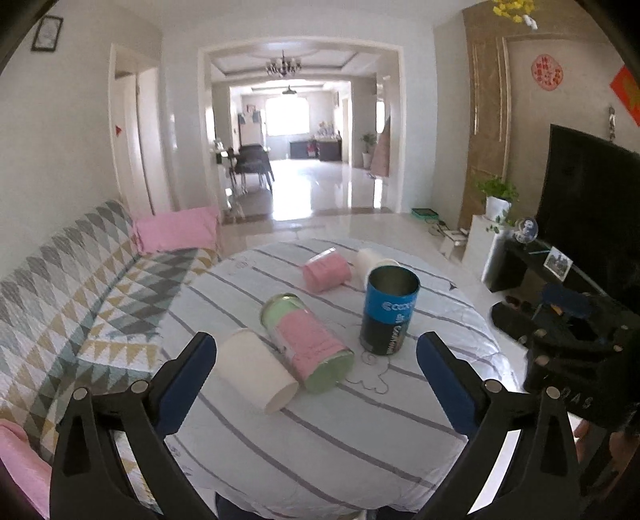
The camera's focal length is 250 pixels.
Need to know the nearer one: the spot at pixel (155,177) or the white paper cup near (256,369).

white paper cup near (256,369)

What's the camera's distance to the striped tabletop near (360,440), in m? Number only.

0.21

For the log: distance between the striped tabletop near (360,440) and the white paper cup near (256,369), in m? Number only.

0.14

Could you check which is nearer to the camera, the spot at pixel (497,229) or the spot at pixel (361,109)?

spot at pixel (497,229)

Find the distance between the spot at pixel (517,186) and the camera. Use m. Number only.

1.39

